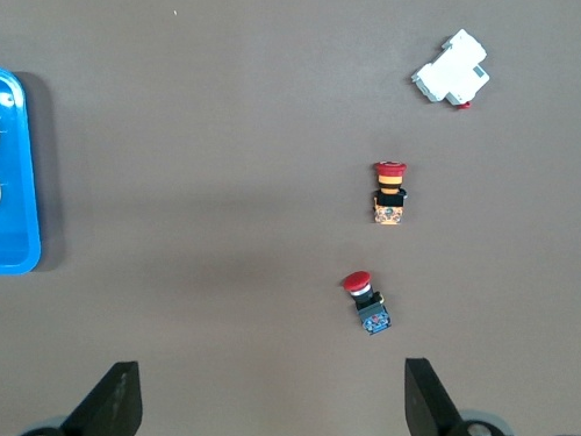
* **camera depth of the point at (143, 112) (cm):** 58
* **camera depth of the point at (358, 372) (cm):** 64
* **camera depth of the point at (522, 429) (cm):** 65
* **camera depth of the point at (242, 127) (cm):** 58
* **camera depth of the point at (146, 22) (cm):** 56
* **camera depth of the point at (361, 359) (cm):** 63
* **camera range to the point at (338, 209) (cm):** 59
